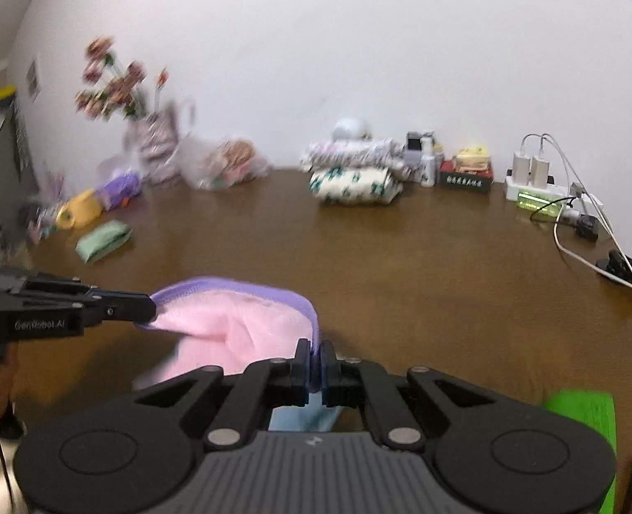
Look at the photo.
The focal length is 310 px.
Range to the spot at pixel (144, 313)?
approximately 8.7 inches
Range to the spot at pixel (76, 110)?
approximately 48.2 inches
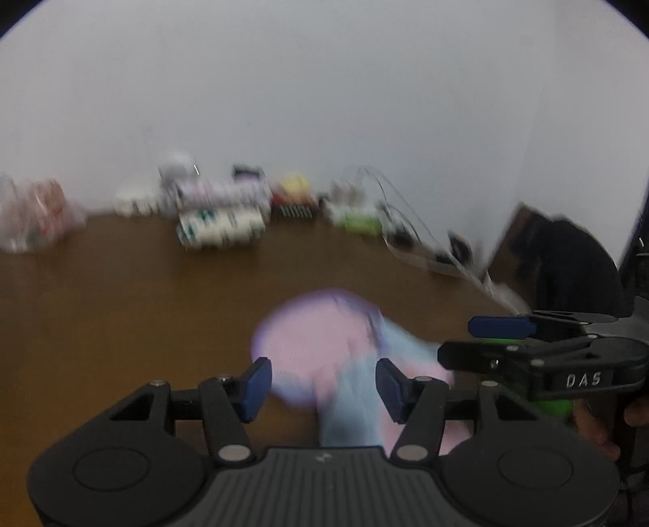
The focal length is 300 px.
Range to the spot at pixel (534, 437)?
approximately 2.0 inches
Range to the spot at pixel (432, 160)?
approximately 34.8 inches
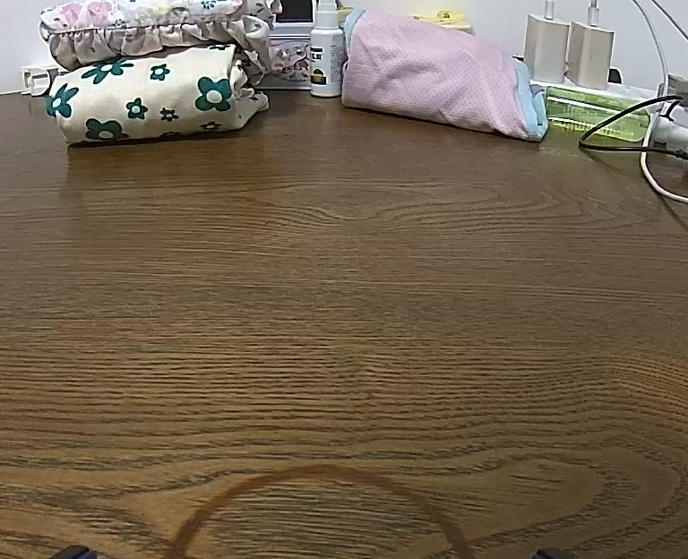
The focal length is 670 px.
Range to the spot at pixel (600, 340)?
approximately 9.7 inches
Range to the spot at pixel (590, 517)?
approximately 6.6 inches
